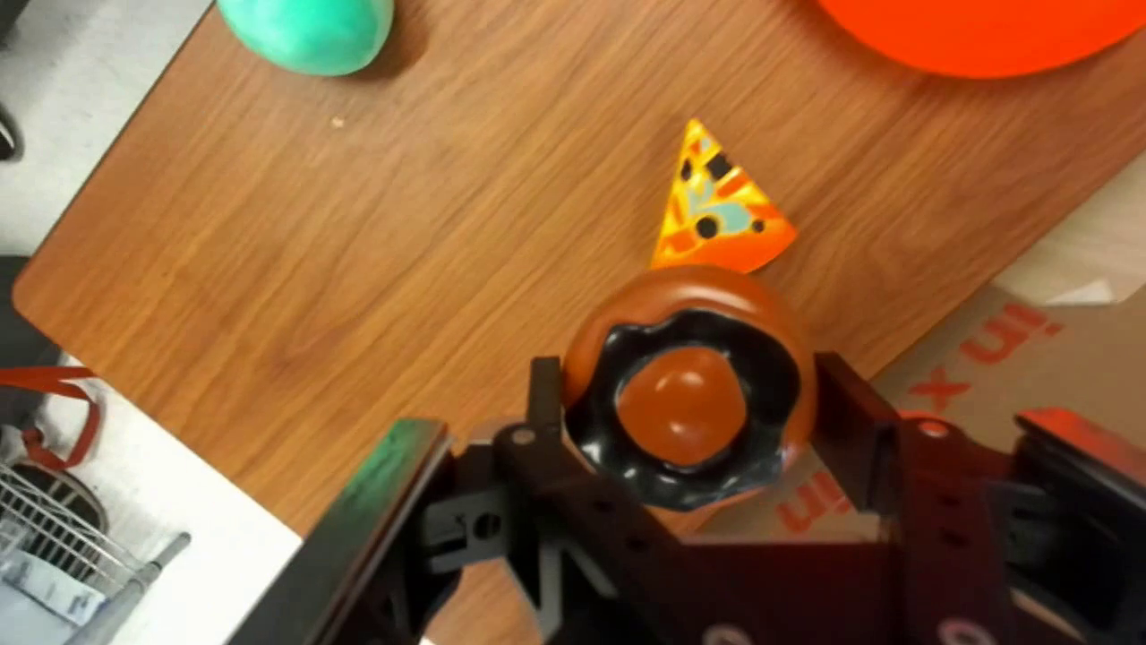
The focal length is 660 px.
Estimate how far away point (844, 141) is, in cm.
29.3
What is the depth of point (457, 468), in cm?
11.9
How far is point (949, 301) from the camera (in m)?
0.308
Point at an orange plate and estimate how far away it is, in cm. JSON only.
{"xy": [977, 38], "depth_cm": 26.9}
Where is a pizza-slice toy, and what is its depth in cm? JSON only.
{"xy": [726, 229], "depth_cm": 29.0}
